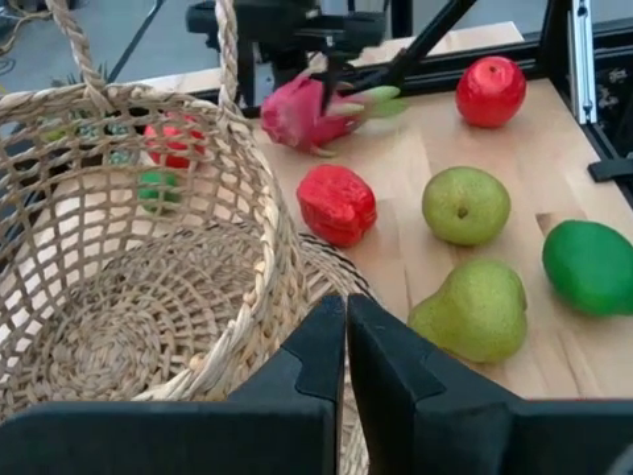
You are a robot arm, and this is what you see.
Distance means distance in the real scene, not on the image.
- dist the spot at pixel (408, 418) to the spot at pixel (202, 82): 77.2 centimetres
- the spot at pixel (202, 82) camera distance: 74.1 centimetres
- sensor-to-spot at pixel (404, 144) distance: 56.0 centimetres
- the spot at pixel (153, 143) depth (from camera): 37.7 centimetres
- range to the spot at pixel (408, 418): 6.1 centimetres
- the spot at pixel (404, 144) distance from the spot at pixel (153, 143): 31.9 centimetres
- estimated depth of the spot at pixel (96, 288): 45.8 centimetres
